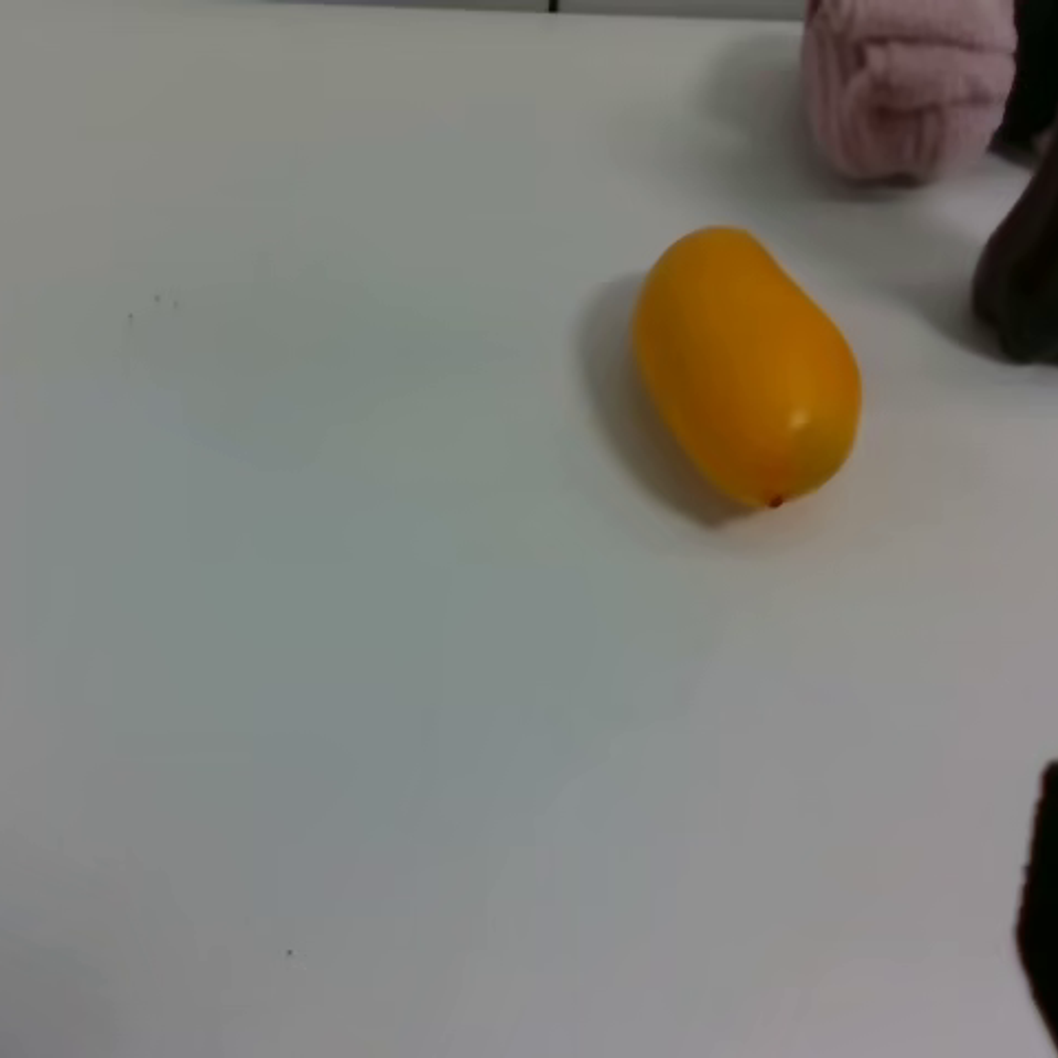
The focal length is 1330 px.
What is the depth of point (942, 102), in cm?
53.1
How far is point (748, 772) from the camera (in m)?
0.407
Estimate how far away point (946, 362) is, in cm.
50.9
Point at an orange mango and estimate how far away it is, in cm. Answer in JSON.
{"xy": [748, 364], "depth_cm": 43.6}
